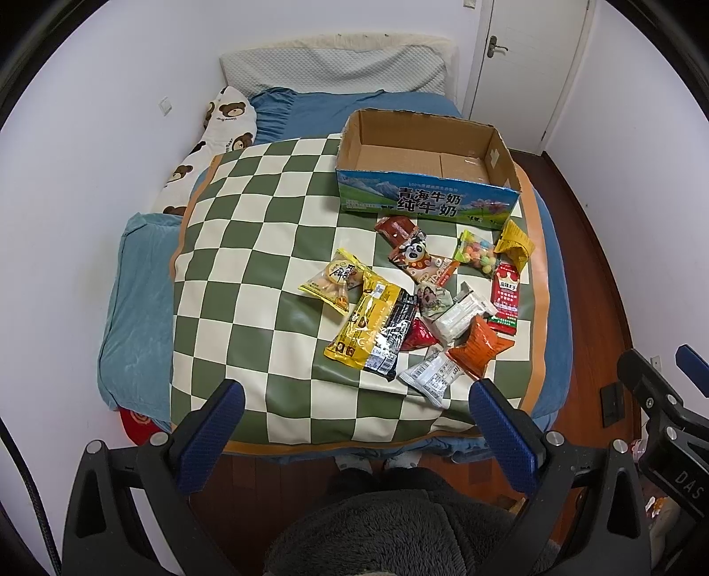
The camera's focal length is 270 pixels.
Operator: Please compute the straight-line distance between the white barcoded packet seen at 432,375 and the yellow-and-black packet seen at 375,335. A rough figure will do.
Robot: Close to 14 centimeters.
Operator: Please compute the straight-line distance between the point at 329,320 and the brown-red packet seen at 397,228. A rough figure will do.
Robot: Close to 25 centimeters.
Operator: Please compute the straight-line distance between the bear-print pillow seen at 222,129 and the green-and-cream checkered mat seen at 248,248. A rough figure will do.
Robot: Close to 115 centimeters.
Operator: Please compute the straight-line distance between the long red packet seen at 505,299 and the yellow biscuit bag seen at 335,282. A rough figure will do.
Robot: Close to 37 centimeters.
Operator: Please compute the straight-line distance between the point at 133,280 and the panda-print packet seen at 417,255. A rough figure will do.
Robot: Close to 100 centimeters.
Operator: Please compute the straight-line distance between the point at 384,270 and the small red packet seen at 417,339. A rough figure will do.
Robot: Close to 17 centimeters.
